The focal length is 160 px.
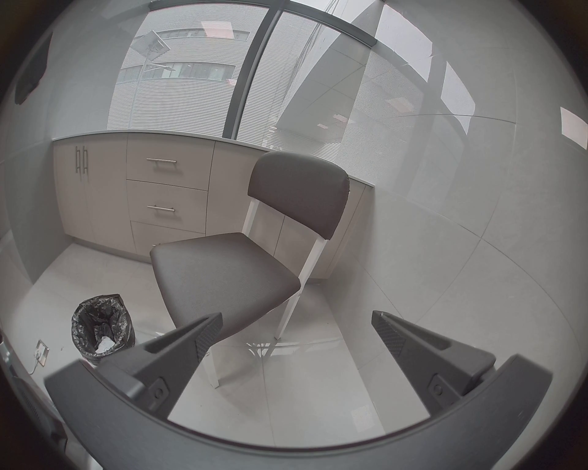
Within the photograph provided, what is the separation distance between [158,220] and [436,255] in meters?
1.21

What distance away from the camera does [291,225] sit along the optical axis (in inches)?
32.13

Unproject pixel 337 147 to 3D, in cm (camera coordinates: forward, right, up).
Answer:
(110.2, 33.7, 68.0)

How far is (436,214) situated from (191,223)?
1049 mm

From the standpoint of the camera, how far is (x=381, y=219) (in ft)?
2.32

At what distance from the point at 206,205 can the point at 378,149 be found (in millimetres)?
941

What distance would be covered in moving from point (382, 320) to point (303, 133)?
3.990 ft

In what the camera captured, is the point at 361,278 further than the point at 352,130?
No

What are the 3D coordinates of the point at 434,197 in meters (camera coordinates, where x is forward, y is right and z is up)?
(0.459, 0.516, 0.141)

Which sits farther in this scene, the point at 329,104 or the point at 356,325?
the point at 329,104

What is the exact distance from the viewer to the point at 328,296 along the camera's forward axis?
1.04 metres

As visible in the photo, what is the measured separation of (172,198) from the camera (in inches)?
24.27

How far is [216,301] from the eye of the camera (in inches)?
12.89

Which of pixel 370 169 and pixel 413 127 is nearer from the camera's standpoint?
pixel 413 127

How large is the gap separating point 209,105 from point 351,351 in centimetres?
174.0

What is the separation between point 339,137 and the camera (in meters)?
1.07

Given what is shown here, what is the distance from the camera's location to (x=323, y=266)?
100.4 centimetres

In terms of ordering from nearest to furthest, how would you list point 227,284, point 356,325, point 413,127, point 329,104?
point 227,284
point 413,127
point 356,325
point 329,104

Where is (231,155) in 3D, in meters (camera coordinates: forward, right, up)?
(0.592, -0.259, 0.333)

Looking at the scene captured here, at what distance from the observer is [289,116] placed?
36.77 inches

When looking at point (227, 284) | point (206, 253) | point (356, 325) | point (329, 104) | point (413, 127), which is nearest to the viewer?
point (227, 284)

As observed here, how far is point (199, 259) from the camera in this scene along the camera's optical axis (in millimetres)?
424

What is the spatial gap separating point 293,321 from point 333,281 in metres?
0.37
